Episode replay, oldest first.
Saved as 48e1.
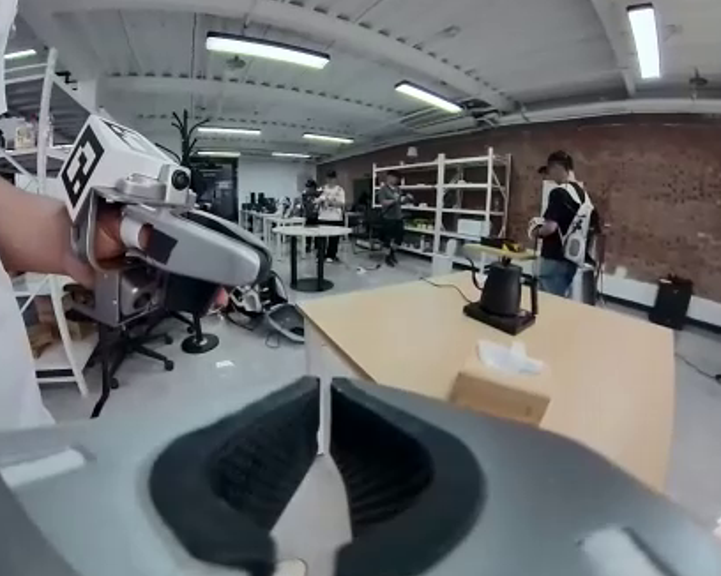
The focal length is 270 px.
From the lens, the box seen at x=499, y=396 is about 0.4 meters away.
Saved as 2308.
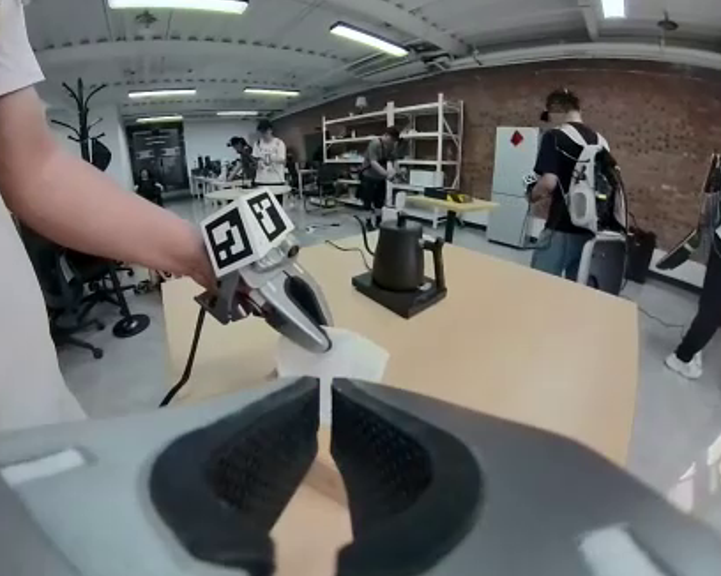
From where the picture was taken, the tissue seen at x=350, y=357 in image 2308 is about 0.3 meters away.
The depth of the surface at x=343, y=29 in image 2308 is 2.0 meters.
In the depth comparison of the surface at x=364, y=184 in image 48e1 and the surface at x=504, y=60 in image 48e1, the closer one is the surface at x=504, y=60 in image 48e1.
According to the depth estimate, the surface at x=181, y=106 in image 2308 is 4.1 meters from the camera.
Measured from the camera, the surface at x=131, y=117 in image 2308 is 3.8 meters away.
